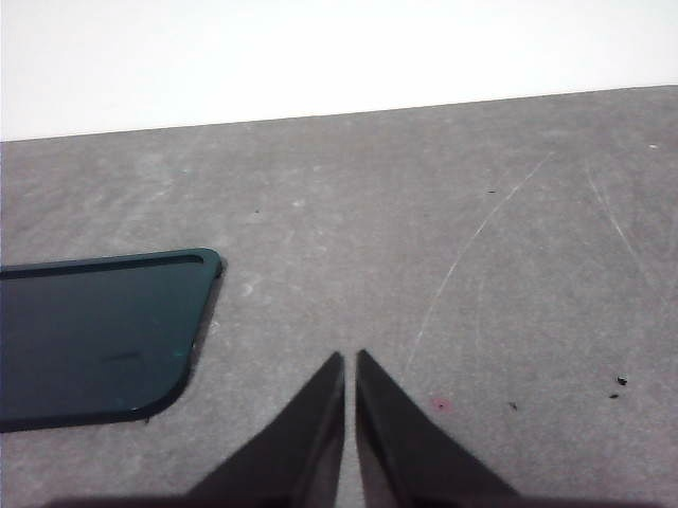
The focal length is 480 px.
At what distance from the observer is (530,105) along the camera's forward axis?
0.665m

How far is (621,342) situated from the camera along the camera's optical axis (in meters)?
0.283

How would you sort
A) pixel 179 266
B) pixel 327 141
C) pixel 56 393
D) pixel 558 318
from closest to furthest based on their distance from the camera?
pixel 56 393 < pixel 558 318 < pixel 179 266 < pixel 327 141

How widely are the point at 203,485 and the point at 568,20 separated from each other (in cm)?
72.8

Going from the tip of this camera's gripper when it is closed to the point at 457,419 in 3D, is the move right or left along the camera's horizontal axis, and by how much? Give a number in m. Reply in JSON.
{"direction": "right", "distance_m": 0.055}

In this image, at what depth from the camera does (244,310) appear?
0.334 m

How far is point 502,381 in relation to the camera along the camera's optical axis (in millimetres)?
265

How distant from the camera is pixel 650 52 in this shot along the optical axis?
25.88 inches

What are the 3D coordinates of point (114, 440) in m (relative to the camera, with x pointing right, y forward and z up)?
(-0.122, 0.252, -0.099)

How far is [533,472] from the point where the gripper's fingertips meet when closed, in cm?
14.6

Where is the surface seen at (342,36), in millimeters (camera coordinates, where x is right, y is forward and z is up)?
(-6, 634, 286)

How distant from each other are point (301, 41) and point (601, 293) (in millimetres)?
496

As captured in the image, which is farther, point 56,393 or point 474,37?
point 474,37

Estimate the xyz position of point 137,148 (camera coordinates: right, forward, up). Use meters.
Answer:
(-0.277, 0.631, 0.137)

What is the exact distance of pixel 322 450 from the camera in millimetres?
83

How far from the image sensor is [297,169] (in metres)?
0.538

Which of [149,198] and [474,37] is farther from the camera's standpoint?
[474,37]

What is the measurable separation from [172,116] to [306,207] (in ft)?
1.121

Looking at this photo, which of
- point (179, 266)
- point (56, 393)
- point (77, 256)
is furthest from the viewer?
point (77, 256)

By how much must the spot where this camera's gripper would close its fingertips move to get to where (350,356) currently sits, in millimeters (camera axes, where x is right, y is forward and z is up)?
(1, 166, -33)

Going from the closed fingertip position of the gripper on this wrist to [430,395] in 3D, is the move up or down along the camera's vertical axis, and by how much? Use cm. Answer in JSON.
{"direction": "down", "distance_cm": 4.8}

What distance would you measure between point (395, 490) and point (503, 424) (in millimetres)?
191

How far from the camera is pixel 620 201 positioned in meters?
0.425

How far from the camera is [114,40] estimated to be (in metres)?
0.626

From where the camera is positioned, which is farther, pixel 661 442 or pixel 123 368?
pixel 123 368

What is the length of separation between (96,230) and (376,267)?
272 mm

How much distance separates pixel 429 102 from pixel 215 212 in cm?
37.4
